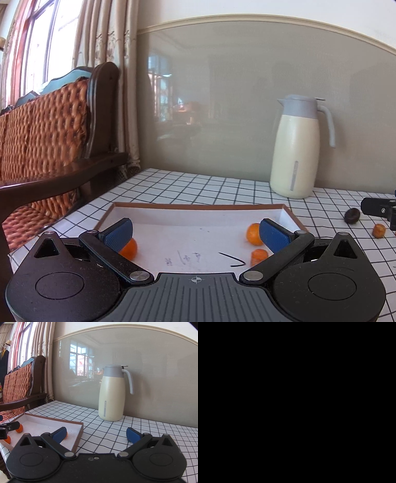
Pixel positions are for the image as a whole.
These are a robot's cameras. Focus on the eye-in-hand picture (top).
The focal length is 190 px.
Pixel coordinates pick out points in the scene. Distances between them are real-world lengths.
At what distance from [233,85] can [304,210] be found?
0.426 m

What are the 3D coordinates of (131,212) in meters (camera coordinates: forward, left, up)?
(0.337, 0.125, -0.096)

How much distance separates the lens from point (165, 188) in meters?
0.521

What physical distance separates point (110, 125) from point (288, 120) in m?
0.575

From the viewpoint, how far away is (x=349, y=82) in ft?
1.496

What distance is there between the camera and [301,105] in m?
0.419

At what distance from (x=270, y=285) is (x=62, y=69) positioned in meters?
1.424

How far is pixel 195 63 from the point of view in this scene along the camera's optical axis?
0.603 metres

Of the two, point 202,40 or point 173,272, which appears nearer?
point 173,272

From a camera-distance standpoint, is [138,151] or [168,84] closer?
[168,84]

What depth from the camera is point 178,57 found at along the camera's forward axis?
614 mm

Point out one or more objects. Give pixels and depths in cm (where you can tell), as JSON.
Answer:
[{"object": "tabletop", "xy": [196, 187], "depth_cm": 53.7}, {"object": "dark fruit", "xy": [352, 216], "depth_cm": 32.0}, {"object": "dark wooden chair", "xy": [41, 139], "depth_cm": 61.7}, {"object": "cream jug", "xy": [296, 149], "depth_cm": 43.8}, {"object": "small orange fruit", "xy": [379, 230]}, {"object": "tray", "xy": [155, 205], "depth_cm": 33.9}]

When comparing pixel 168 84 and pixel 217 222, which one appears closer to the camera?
pixel 217 222

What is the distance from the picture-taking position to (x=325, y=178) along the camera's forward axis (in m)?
0.551

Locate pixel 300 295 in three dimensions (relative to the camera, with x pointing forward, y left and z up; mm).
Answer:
(44, -33, -42)

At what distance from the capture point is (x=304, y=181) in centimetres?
44.7

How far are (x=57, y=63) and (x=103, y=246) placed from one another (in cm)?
146.1

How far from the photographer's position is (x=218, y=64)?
583 millimetres
